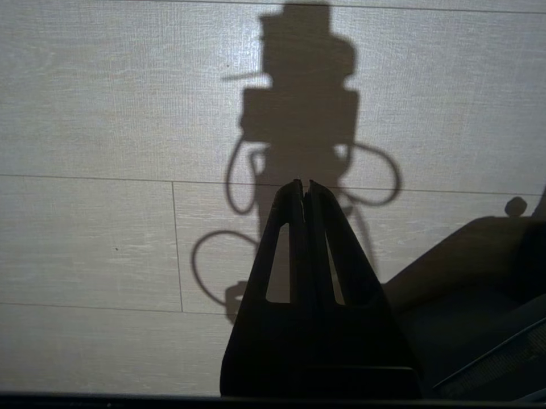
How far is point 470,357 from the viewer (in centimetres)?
31.3

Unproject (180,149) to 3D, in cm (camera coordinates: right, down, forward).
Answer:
(-11.0, -6.5, 43.6)

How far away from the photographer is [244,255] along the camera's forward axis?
0.49m

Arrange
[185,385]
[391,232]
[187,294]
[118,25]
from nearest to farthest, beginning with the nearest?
[118,25] → [391,232] → [187,294] → [185,385]

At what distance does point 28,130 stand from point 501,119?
55.0 cm

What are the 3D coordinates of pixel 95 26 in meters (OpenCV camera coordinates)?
(-0.189, -0.189, 0.391)

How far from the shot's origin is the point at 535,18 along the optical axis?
0.38 m

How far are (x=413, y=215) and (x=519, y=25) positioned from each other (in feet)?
0.75

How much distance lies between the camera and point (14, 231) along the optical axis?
0.48m

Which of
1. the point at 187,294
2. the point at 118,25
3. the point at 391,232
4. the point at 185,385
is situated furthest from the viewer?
the point at 185,385

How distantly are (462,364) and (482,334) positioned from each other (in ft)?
0.11

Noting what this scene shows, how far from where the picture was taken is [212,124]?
425 mm

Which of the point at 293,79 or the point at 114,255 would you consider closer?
the point at 293,79

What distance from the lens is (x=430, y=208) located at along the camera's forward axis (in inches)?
18.01

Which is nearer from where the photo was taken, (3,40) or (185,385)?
(3,40)

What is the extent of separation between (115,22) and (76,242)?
27.9 cm

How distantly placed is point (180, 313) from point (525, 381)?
0.41 m

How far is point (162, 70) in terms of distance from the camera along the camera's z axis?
0.41 metres

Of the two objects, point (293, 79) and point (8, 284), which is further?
point (8, 284)

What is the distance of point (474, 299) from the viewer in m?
0.46

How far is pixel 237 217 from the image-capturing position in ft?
1.53

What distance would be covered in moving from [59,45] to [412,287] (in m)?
0.52

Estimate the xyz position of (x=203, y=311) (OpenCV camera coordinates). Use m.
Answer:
(-0.099, 0.151, 0.520)
